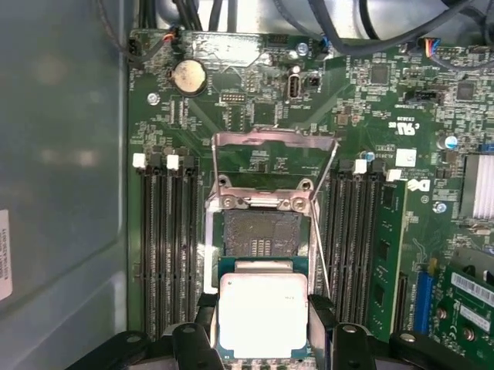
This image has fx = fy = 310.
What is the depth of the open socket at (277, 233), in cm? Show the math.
Physical span ~ 5.9 cm
Opposite edges: (222, 233), (309, 233)
Span in pixels = 309 - 222 = 87 px
Distance from the camera = focal length * physical span / span in pixels = 310 * 5.9 / 87 = 21.0 cm
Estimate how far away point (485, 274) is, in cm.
16.3
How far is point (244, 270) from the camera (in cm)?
14.5
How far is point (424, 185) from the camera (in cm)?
20.7
